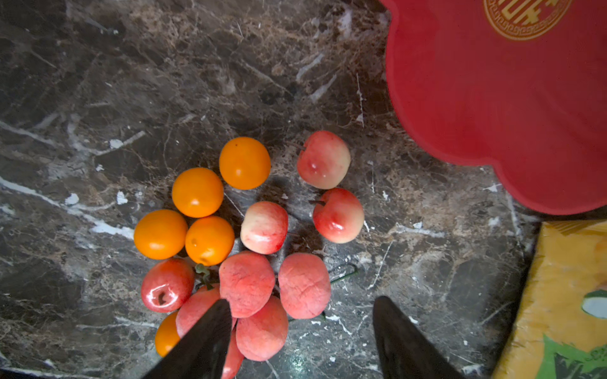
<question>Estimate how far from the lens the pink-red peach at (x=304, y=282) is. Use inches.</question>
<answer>It's 5.5 inches away.</answer>
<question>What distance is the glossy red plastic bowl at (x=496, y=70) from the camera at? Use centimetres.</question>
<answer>The glossy red plastic bowl at (x=496, y=70) sits about 14.7 centimetres away.</answer>
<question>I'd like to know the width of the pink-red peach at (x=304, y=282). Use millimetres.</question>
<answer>Probably around 35 millimetres.</answer>
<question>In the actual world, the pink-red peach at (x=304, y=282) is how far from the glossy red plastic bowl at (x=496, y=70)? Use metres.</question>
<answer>Roughly 0.189 metres.</answer>
